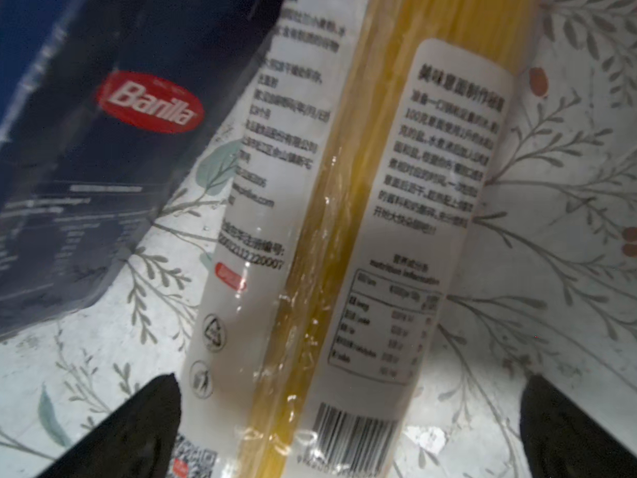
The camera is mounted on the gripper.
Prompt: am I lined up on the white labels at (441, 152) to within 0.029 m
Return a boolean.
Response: false

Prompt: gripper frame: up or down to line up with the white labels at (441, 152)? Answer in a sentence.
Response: Move the gripper up.

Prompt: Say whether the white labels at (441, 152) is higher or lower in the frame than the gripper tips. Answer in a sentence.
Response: In the frame, the white labels at (441, 152) appears higher than the gripper tips.

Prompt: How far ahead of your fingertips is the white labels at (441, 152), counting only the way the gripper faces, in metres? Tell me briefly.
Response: Still 0.030 m.

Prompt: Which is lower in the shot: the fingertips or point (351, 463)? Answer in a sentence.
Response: Point (351, 463) is lower in the shot.

